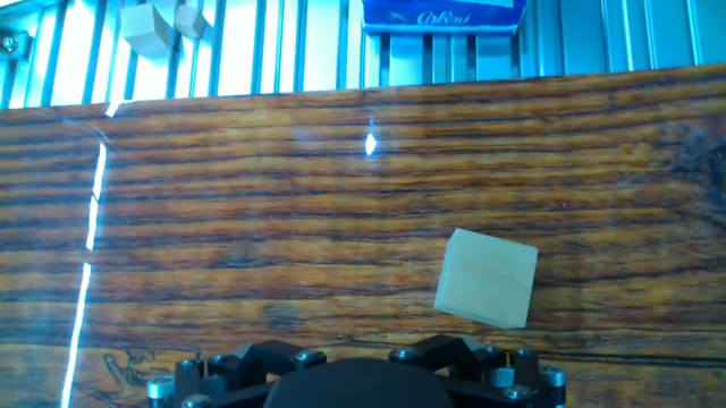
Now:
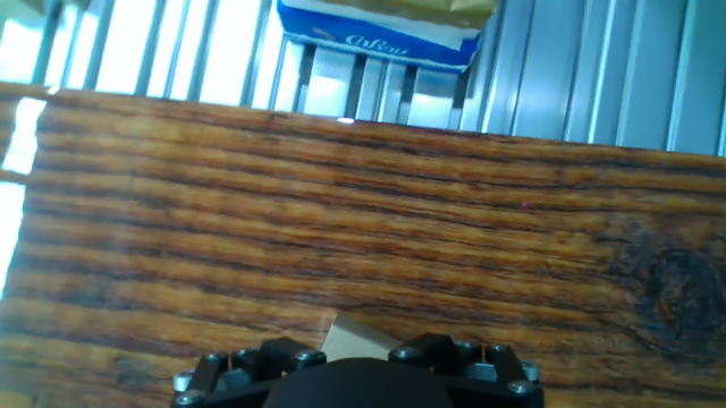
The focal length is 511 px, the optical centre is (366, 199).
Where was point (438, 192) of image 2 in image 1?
[514, 129]
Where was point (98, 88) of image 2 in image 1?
[219, 94]
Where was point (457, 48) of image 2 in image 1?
[511, 5]
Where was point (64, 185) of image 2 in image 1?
[202, 173]
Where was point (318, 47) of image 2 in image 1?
[391, 34]
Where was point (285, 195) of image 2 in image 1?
[386, 152]
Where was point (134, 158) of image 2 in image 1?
[257, 142]
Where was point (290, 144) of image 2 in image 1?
[383, 111]
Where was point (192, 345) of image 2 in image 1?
[329, 286]
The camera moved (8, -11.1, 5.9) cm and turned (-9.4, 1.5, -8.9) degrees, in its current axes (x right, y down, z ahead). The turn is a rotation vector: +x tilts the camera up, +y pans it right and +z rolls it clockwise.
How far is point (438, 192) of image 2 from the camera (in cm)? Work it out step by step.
Match in image 1: (514, 129)
Lens distortion: small
With the camera's turn undone = (514, 129) rotated by (9.4, -1.5, 8.9) degrees = (520, 66)
Disparity in y = 66 - 192 = -126 px
Pixels from centre = 66 - 199 = -133 px
Depth = (focal length × move down - pixels from centre × move ahead) / disparity = (511 × (-11.1) - (-133) × 5.9) / (-126) = (-5672.1 - (-784.7)) / (-126) = -4887.4 / (-126) = 38.8 cm
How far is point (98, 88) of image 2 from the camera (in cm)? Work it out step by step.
Match in image 1: (219, 94)
Lens distortion: small
With the camera's turn undone = (219, 94) rotated by (9.4, -1.5, 8.9) degrees = (222, -23)
Disparity in x = 222 - 98 = 124 px
Pixels from centre = 222 - 366 = -144 px
Depth = (focal length × move right - pixels from centre × move ahead) / disparity = (511 × 8 - (-144) × 5.9) / 124 = (4088 - (-849.6)) / 124 = 4937.6 / 124 = 39.8 cm
